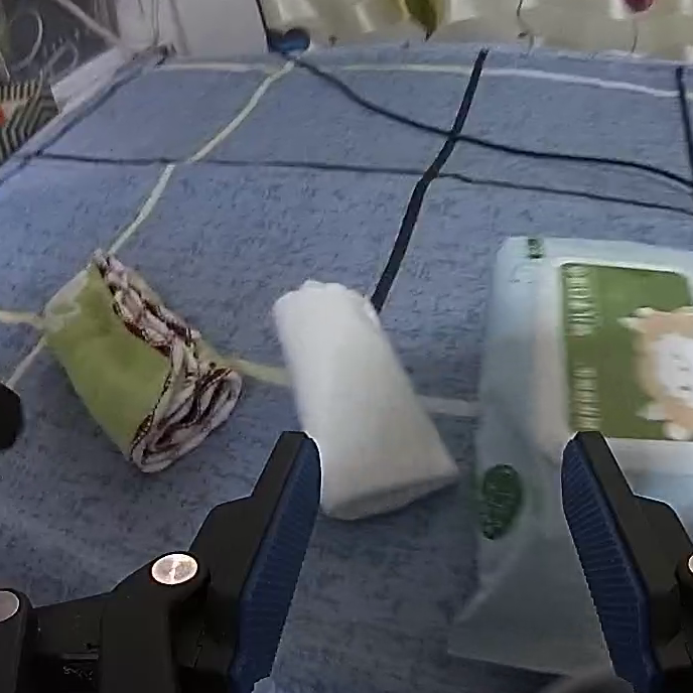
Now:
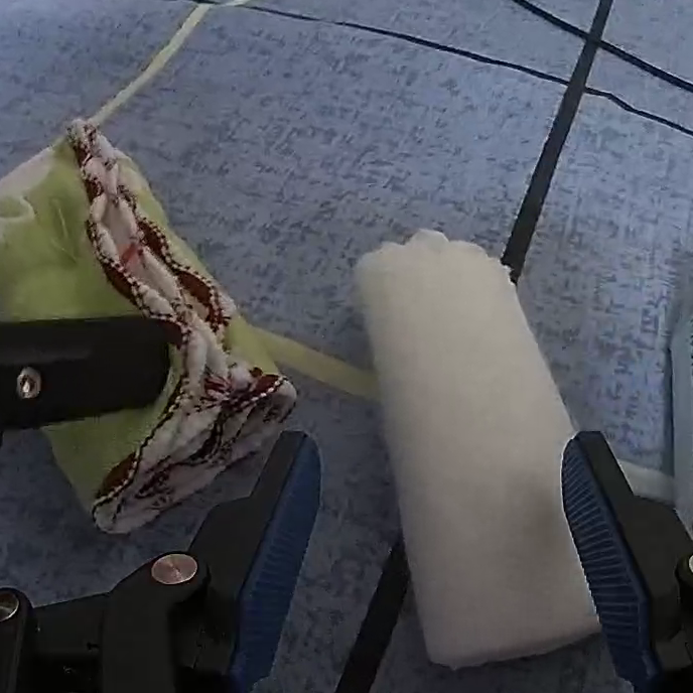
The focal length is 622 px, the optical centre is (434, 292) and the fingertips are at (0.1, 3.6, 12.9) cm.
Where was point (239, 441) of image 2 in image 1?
[213, 413]
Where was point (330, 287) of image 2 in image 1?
[266, 329]
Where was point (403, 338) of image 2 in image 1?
[301, 342]
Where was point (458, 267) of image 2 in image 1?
[327, 298]
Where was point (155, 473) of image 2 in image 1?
[163, 431]
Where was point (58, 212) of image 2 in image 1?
[95, 305]
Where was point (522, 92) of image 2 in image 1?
[388, 187]
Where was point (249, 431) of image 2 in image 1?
[219, 406]
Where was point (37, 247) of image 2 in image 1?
[85, 326]
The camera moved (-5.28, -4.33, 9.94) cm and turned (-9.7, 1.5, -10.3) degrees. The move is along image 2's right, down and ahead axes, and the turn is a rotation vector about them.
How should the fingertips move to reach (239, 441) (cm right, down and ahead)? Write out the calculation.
Match in image 1: (213, 413)
Lens distortion: noticeable, but triangulation still works here
With the camera's turn undone = (213, 413) rotated by (9.7, -1.5, 10.3) degrees = (189, 265)
Shift in y = 265 - 441 = -176 px
Pixels from centre = 265 - 292 = -27 px
Depth = (focal length * move down - pixels from centre * move ahead) / shift = (622 * (-4.33) - (-27) * 9.94) / (-176) = (-2693.26 - (-268.38)) / (-176) = -2424.88 / (-176) = 13.8 cm
Right of the camera ≈ -4.6 cm
Down from the camera ≈ 3.5 cm
Offset = (right, down, depth) - fingertips = (-4.6, 3.5, 13.8) - (0.1, 3.6, 12.9) = (-4.7, -0.1, 0.9) cm
Between the fingers? maybe
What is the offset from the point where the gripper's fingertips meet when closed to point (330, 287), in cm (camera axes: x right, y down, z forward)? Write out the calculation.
Match in image 1: (266, 329)
Lens distortion: small
With the camera's turn undone = (266, 329) rotated by (9.7, -1.5, 10.3) degrees = (253, 191)
Shift in y = 191 - 287 = -96 px
Pixels from centre = 191 - 292 = -101 px
Depth = (focal length * move down - pixels from centre * move ahead) / shift = (622 * (-4.33) - (-101) * 9.94) / (-96) = (-2693.26 - (-1003.94)) / (-96) = -1689.32 / (-96) = 17.6 cm
Right of the camera = (x - centre x) * depth / focal length = (330 - 434) * 17.6 / 622 = -2.9 cm
Down from the camera = (y - centre y) * depth / focal length = (287 - 292) * 17.6 / 622 = -0.1 cm
Offset = (right, down, depth) - fingertips = (-2.9, -0.1, 17.6) - (0.1, 3.6, 12.9) = (-3.0, -3.7, 4.7) cm
Between the fingers? no
